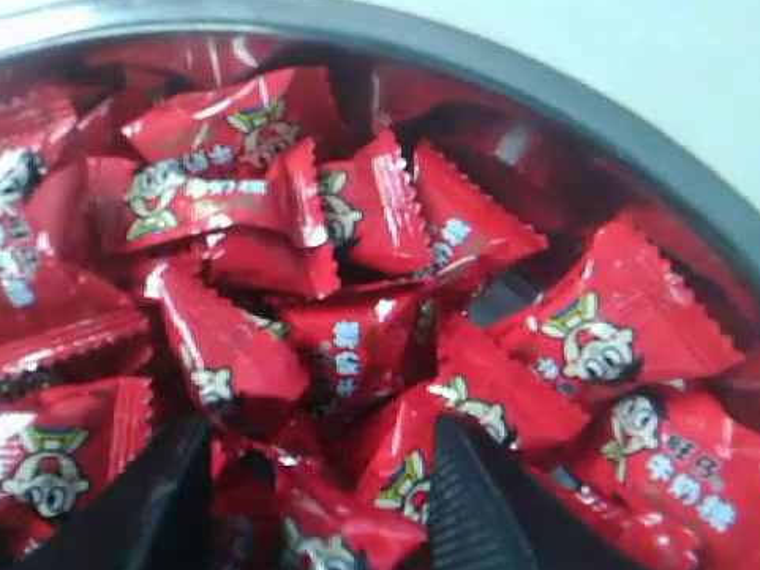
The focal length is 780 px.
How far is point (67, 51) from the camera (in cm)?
13.9
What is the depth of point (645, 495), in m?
0.126
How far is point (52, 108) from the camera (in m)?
0.127
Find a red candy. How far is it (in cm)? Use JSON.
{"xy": [618, 327], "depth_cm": 12.8}
